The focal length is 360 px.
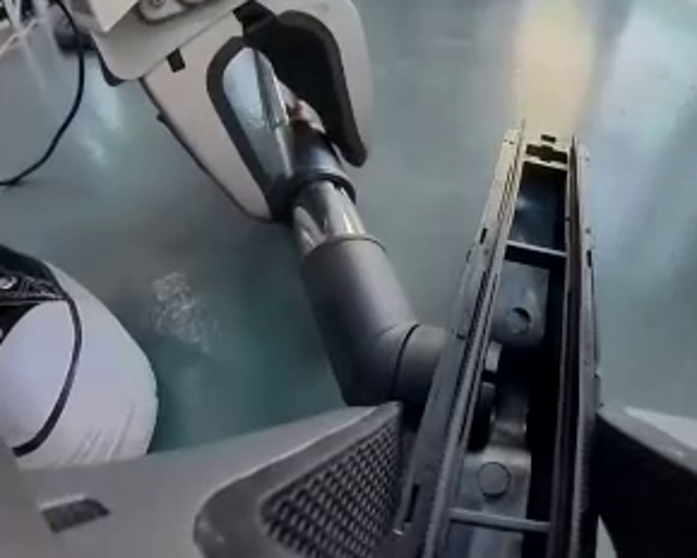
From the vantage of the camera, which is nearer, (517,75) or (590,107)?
(590,107)

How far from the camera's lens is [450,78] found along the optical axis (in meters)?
0.319

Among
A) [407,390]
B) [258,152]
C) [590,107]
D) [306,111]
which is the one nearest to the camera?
[407,390]

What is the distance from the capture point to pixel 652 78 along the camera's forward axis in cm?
28.5

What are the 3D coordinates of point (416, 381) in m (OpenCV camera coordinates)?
(0.022, 0.035, 0.124)

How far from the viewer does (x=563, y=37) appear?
0.368 metres

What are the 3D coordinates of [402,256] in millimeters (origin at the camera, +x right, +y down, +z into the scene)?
(29, -12, 203)

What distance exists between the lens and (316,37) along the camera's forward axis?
7.00 inches

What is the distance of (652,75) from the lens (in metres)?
0.289

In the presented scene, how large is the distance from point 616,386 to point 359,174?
20.4cm

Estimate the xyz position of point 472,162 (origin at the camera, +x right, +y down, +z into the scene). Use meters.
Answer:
(0.083, -0.083, 0.239)

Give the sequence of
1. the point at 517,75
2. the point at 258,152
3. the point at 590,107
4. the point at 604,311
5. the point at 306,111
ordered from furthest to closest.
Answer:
the point at 517,75, the point at 590,107, the point at 306,111, the point at 258,152, the point at 604,311

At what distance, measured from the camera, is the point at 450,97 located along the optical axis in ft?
0.970

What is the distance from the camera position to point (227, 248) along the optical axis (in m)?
0.235

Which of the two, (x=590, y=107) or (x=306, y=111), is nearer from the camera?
(x=306, y=111)

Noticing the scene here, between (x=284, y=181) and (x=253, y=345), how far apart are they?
0.086 metres

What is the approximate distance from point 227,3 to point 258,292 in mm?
142

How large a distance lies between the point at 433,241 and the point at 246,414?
0.129 meters

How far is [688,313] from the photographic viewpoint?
0.453 feet

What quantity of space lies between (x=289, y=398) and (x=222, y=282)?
0.082 metres

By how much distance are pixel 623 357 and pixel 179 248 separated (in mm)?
263

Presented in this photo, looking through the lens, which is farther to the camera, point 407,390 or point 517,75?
point 517,75

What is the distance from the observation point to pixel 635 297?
153mm
